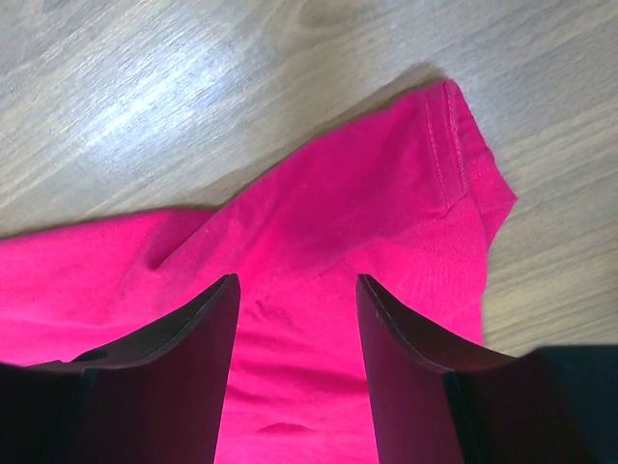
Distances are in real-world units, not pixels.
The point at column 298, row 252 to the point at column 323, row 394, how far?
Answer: About 4.4 inches.
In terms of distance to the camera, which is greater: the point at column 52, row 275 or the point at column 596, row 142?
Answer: The point at column 52, row 275.
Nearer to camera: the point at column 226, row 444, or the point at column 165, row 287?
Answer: The point at column 165, row 287.
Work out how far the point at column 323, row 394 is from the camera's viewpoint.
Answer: About 9.9 inches.
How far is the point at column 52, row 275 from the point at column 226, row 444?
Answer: About 7.0 inches.
